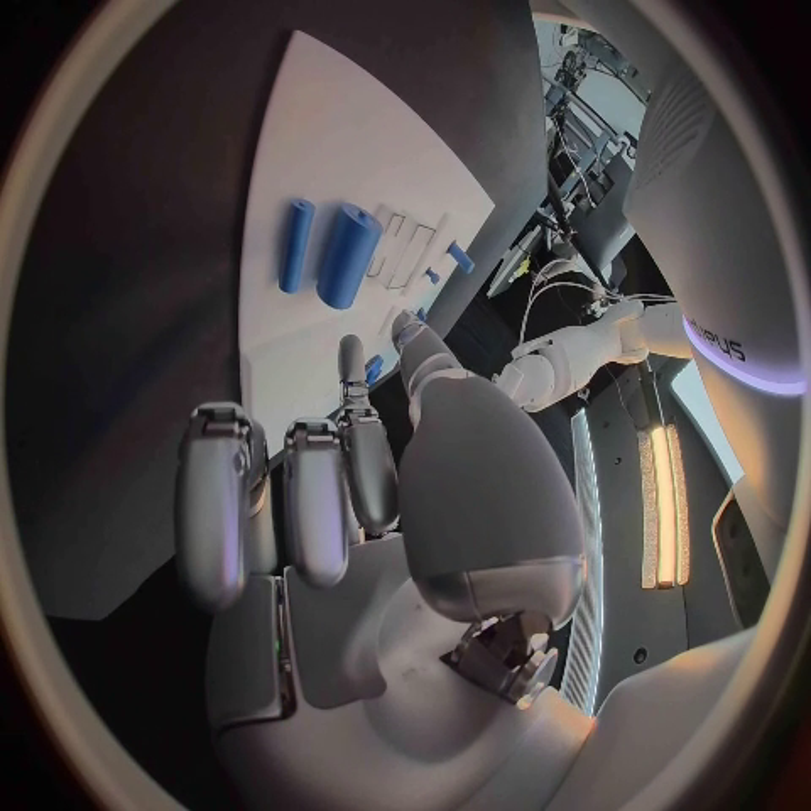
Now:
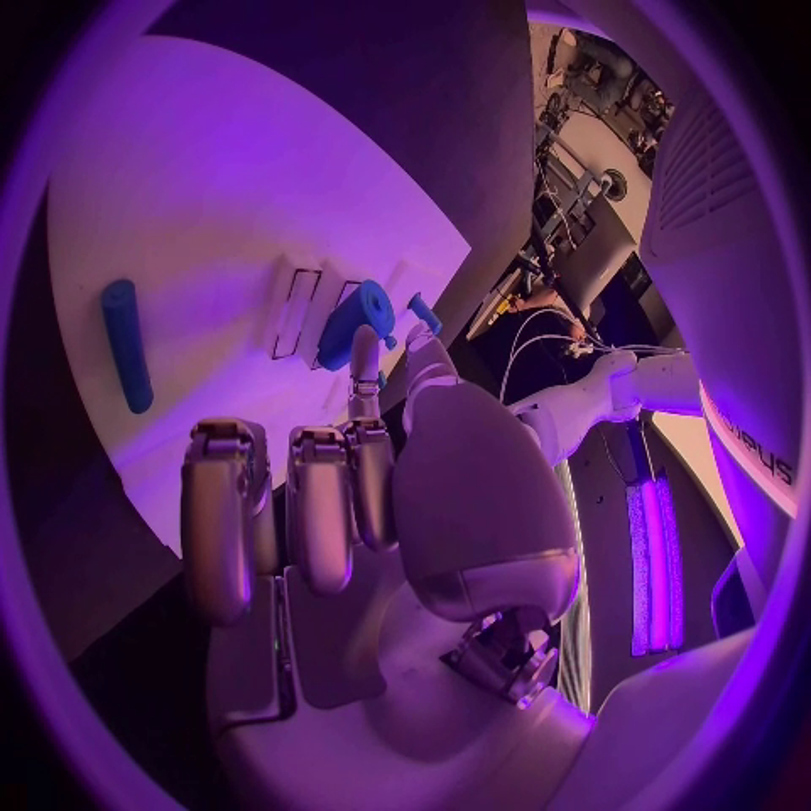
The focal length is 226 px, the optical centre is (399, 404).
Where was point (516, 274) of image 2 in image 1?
[536, 231]
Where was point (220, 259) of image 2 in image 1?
[351, 201]
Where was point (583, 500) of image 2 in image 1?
[602, 462]
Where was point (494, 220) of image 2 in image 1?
[513, 182]
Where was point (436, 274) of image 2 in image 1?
[468, 226]
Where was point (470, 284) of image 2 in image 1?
[494, 237]
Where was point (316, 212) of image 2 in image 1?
[403, 178]
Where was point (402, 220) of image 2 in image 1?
[449, 185]
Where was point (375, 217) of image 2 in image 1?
[434, 183]
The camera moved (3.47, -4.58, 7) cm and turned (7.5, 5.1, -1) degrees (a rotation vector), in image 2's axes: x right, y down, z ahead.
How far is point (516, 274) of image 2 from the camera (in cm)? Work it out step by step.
In image 1: (536, 231)
Lens distortion: too large to triangulate
Depth ≈ 146.2 cm
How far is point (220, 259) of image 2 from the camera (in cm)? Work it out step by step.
In image 1: (351, 201)
Lens distortion: too large to triangulate
Depth ≈ 7.3 cm
